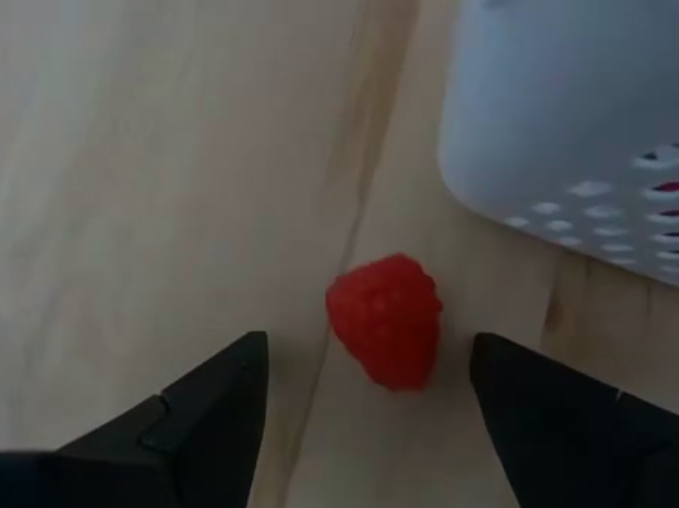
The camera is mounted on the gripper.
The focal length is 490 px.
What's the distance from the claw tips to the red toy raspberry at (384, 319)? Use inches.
0.4in

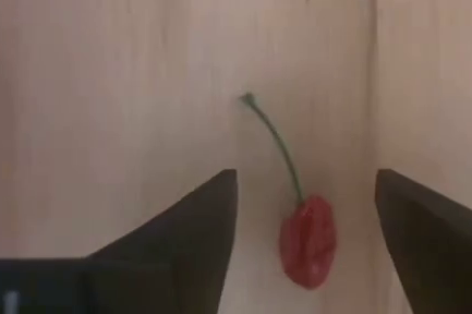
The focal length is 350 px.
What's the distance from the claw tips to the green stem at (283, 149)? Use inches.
0.7in

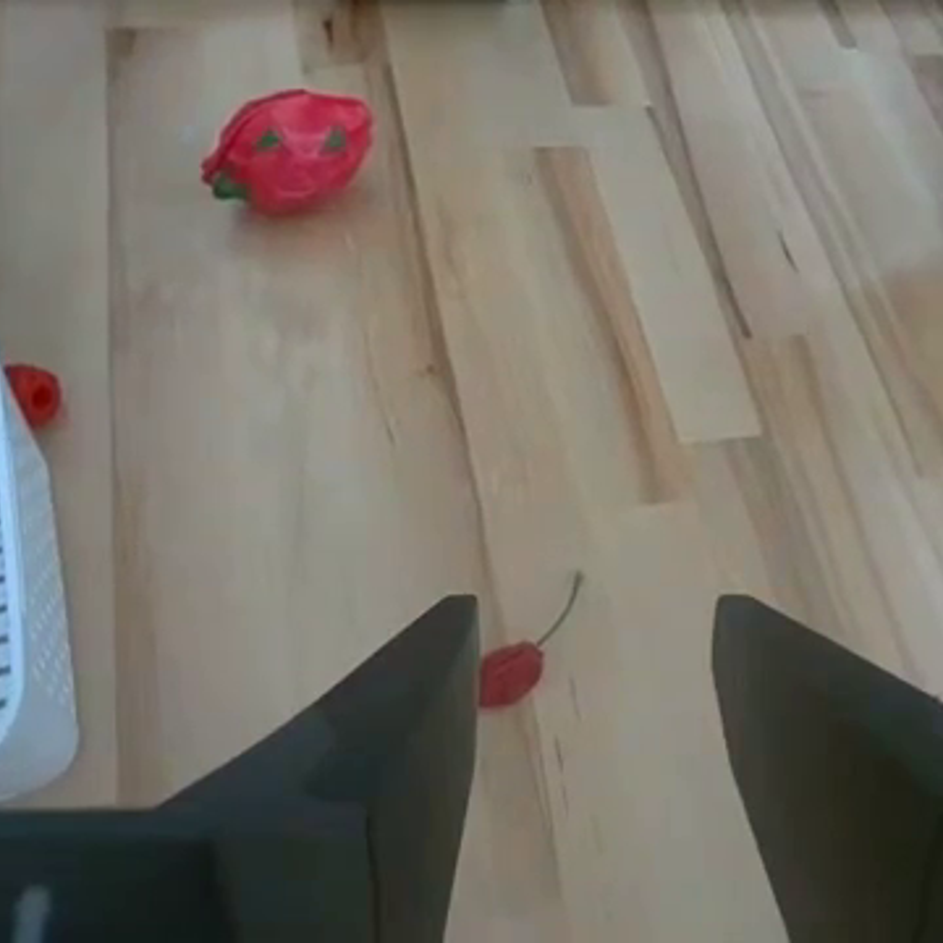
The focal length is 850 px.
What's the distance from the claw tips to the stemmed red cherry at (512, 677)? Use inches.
8.3in

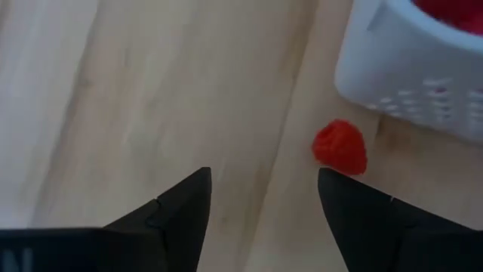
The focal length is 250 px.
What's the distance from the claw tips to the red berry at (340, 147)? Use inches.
1.6in

